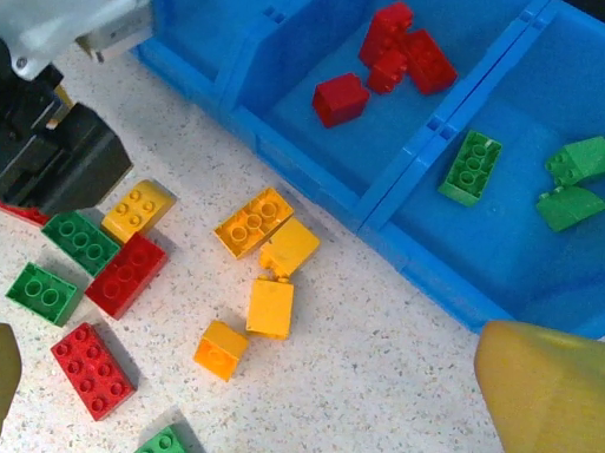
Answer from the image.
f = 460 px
Prompt: If a cursor moved straight across the picture from left to right, would it pass the studded yellow lego at (251, 225) before the green lego at (466, 181)?
Response: yes

Prompt: Using screen coordinates where y increases downward, is the dy needed to move a cursor from the yellow brick at (222, 347) to the green brick at (76, 235) positive or negative?
Response: negative

Prompt: The arm nudges the green brick at (76, 235) directly toward the green lego at (466, 181). In which image direction does the green brick at (76, 235) move, left or right?
Response: right

Prompt: Using column numbers that increase to the right, is the column of the green brick at (76, 235) the smaller number compared with the studded yellow lego at (251, 225)?
Response: yes

Prompt: Were the photo printed and hung upside down on a wall, which of the green brick at (76, 235) or the yellow brick at (222, 347) would be seen nearer the floor?
Response: the green brick

